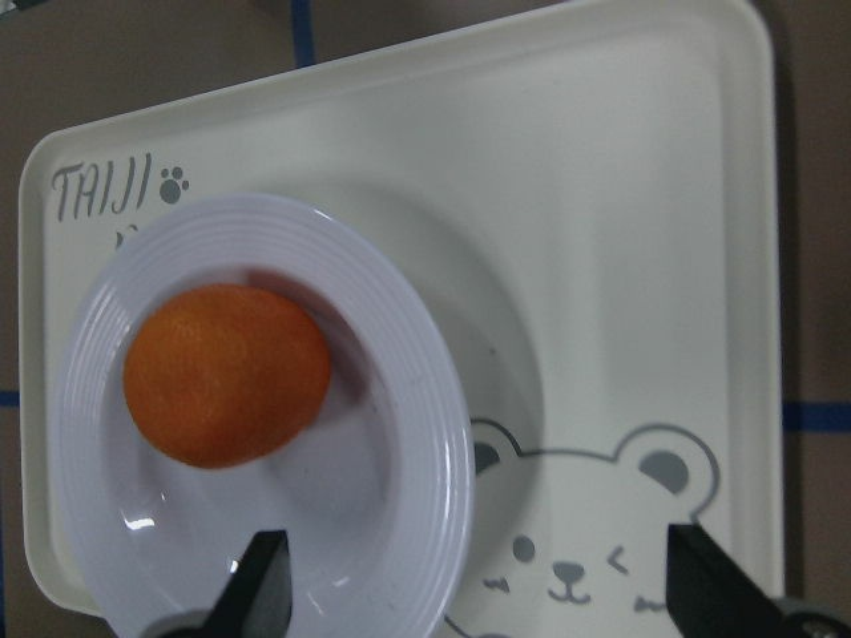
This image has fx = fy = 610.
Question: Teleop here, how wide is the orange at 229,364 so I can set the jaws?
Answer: about 76mm

